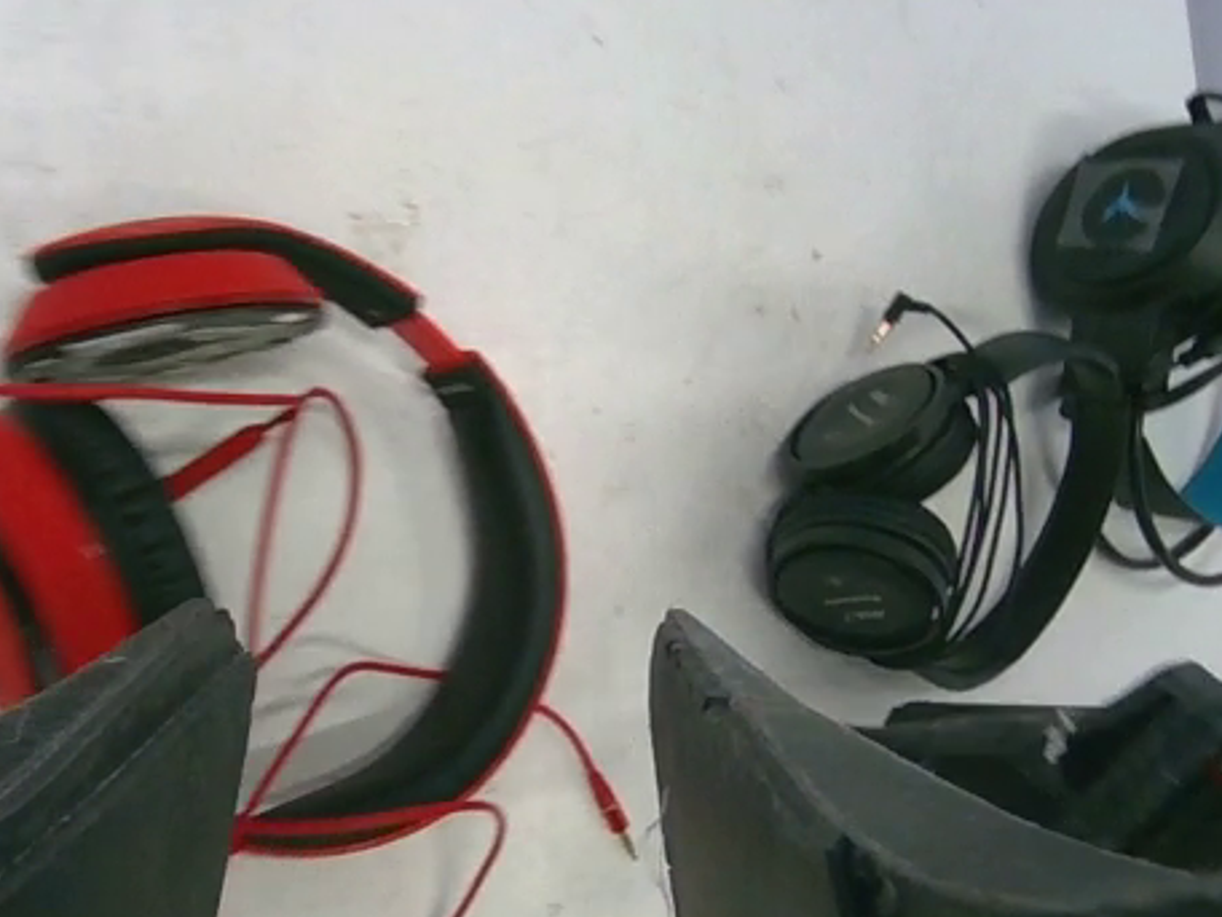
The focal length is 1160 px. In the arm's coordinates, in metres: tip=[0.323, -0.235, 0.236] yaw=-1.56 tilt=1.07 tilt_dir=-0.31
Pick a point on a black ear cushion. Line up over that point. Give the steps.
Black ear cushion: pixel (79, 433)
Spot straight below the gripper: (86, 612)
Gap right in the picture ≈ -0.020 m
Gap up in the picture ≈ 0.042 m
Picture right, in the arm's axes = (cos(yaw), sin(yaw)) = (cos(-1.56), sin(-1.56)) = (0.011, -1.000)
Picture up, in the arm's axes = (-sin(yaw), cos(yaw)) = (1.000, 0.011)
Move = gap right × picture right + gap up × picture up = -0.020 × (0.011, -1.000) + 0.042 × (1.000, 0.011) = (0.042, 0.020) m
Target = tip + move = (0.323, -0.235) + (0.042, 0.020) = (0.365, -0.215) m
Distance to move = √(0.042² + 0.020²) = 0.047 m
Lined up already (within 0.02 m)? 0.047 ≥ 0.02, so no
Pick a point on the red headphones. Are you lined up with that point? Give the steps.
Red headphones: pixel (46, 534)
Spot straight below the gripper: (86, 612)
Gap right in the picture ≈ -0.027 m
Gap up in the picture ≈ 0.017 m
Picture right, in the arm's axes = (cos(yaw), sin(yaw)) = (cos(-1.56), sin(-1.56)) = (0.011, -1.000)
Picture up, in the arm's axes = (-sin(yaw), cos(yaw)) = (1.000, 0.011)
Move = gap right × picture right + gap up × picture up = -0.027 × (0.011, -1.000) + 0.017 × (1.000, 0.011) = (0.017, 0.027) m
Target = tip + move = (0.323, -0.235) + (0.017, 0.027) = (0.340, -0.208) m
Distance to move = √(0.017² + 0.027²) = 0.032 m
Lined up (within 0.02 m)? 0.032 ≥ 0.02, so no
